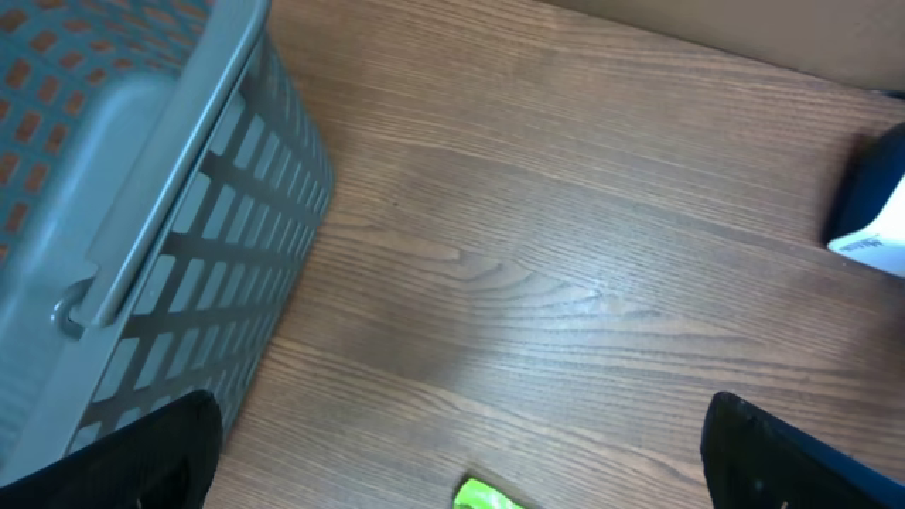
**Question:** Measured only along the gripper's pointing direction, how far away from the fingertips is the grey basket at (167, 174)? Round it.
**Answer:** Around 8 centimeters to go.

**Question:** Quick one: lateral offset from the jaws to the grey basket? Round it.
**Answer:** Roughly 9 centimeters to the left for the grey basket.

